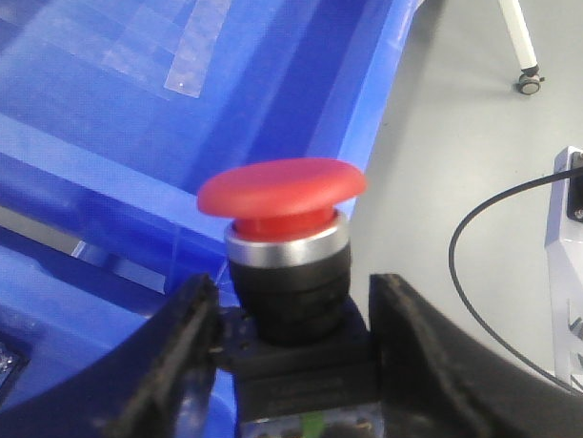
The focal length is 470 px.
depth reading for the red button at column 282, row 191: 0.103m
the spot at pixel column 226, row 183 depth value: 0.110m
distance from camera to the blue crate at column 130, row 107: 0.375m
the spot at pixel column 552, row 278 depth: 0.455m
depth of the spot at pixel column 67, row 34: 0.381m
